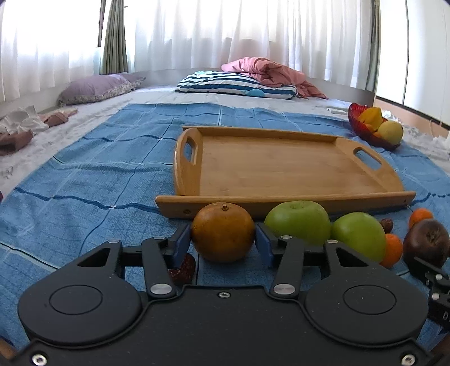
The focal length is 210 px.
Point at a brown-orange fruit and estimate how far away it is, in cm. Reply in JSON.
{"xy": [223, 232], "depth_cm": 13.6}
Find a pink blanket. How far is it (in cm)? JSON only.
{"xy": [269, 70], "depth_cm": 107.5}
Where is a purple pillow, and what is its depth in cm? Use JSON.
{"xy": [95, 87], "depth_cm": 97.7}
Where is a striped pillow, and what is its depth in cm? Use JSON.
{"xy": [236, 84], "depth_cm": 108.5}
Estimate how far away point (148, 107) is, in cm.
61.9
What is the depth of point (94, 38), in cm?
111.0
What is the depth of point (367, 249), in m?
0.131
